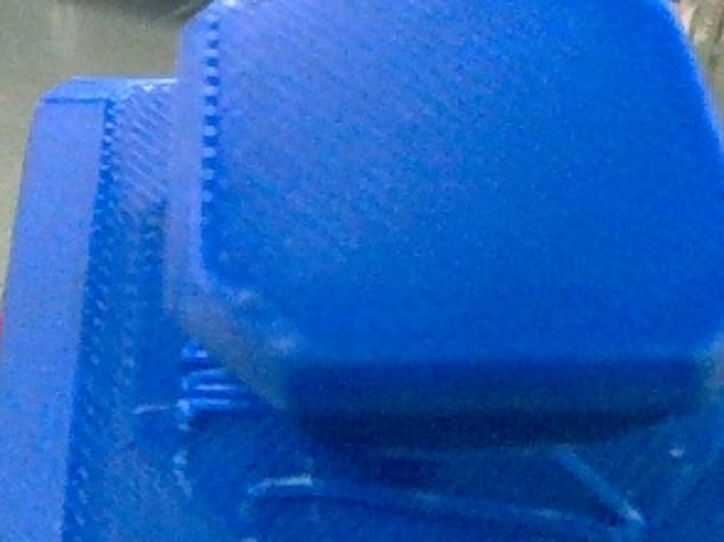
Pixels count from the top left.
does the spot at (599, 511) sit further than 20 centimetres away from the lens
(yes/no)
No
The spot at (543, 360) — depth in centimeters? Tell me briefly.
Looks like 6.1 centimetres.
I want to know how far the spot at (661, 466) is from the camera. (Unit: centimeters) Tell me briefly.
Close to 7.4 centimetres.
distance from the spot at (698, 316) to the spot at (661, 466) in centimeters? Tell me briefly.
Estimated: 1.6 centimetres.
Measure how far the spot at (227, 533) and the spot at (318, 139) are from each other. (Unit: centimeters) Tell me briefly.
2.9 centimetres
From this vantage point, how far off is the spot at (227, 533) in centimeters? Tell me briefly.
About 6.9 centimetres.
